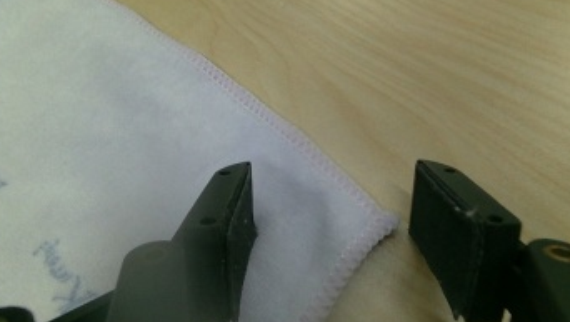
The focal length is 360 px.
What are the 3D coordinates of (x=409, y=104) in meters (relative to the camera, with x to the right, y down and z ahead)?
(0.048, -0.022, 0.138)

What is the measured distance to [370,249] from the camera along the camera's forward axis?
0.318 ft

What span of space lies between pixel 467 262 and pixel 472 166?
0.065m

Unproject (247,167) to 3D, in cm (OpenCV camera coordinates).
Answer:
(-1.0, 0.2, 9.7)

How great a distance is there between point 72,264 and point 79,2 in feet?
0.479

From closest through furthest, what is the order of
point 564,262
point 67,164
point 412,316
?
point 564,262 → point 412,316 → point 67,164

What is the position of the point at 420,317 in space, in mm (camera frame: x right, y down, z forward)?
(41, 47, 106)

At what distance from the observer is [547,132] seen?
12.5 cm

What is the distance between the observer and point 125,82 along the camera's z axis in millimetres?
168

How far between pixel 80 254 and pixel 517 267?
0.122 m

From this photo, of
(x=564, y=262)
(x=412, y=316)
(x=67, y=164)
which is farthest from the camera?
(x=67, y=164)

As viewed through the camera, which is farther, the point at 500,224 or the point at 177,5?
the point at 177,5

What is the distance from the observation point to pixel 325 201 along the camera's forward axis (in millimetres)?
109

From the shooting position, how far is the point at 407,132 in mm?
133

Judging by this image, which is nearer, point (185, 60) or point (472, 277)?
point (472, 277)

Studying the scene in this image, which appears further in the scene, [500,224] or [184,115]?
[184,115]

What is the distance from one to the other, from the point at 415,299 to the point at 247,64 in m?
0.113

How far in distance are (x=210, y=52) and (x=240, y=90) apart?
0.030 metres

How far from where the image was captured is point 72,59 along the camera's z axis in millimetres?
180

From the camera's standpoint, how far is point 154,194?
5.08 inches

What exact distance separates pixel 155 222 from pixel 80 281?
1.07 inches

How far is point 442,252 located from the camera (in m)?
0.078

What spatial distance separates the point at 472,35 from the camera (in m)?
0.148
